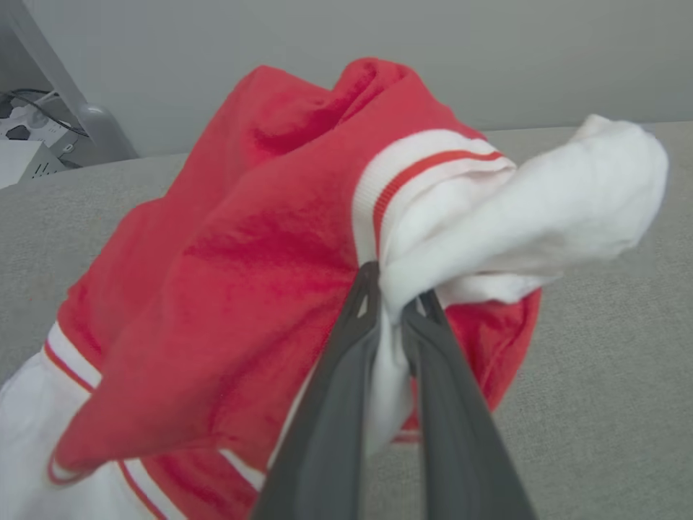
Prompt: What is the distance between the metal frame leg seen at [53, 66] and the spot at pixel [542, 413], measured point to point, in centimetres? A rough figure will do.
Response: 62 centimetres

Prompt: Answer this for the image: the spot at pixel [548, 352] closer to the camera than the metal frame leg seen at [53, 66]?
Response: yes

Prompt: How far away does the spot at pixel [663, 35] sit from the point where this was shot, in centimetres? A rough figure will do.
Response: 45 centimetres

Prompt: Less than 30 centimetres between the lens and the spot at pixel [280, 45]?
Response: no

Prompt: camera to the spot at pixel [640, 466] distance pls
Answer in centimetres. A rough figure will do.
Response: 19 centimetres

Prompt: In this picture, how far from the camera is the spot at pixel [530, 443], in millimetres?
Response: 199 millimetres

